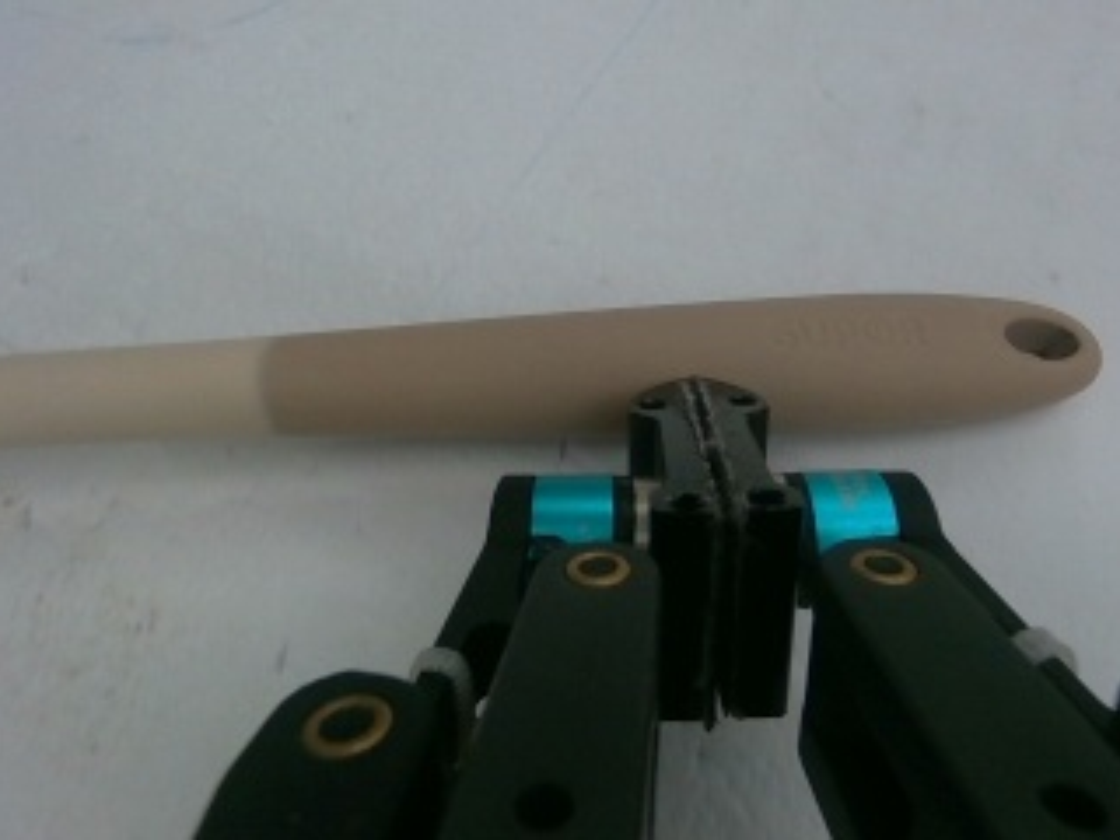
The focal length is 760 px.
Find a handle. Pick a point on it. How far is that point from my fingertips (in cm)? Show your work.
Where the fingertips would meet: at (672, 463), depth: about 11.2 cm
Handle: at (572, 376), depth: about 9.4 cm
Forward = object depth - fingertip depth = 9.4 - 11.2 = -1.8 cm
Right of the fingertips: about -1.4 cm
Down from the fingertips: about -1.2 cm
Distance = sqrt(forward^2 + right^2 + down^2) = sqrt((-1.8)^2 + (-1.4)^2 + (-1.2)^2) = 2.6 cm
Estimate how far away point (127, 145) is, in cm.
14.5
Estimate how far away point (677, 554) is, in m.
0.074
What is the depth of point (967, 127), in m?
0.153
